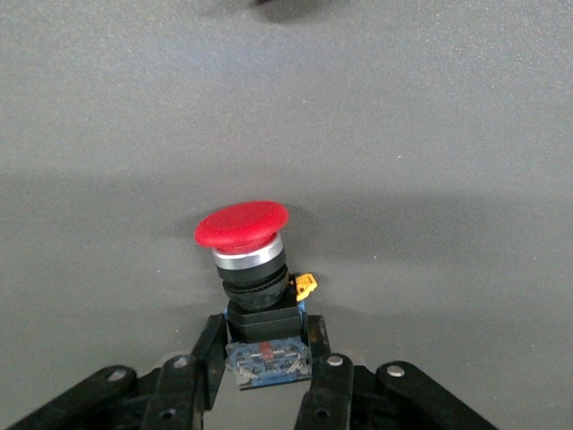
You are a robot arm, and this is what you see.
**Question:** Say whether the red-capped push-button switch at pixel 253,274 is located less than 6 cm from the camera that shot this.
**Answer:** no

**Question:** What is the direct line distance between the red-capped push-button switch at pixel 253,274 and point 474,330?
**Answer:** 12.6 cm or so.

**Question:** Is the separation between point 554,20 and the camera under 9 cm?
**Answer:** no

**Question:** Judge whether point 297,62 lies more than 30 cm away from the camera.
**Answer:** no

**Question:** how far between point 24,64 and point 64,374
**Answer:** ~15.5 cm

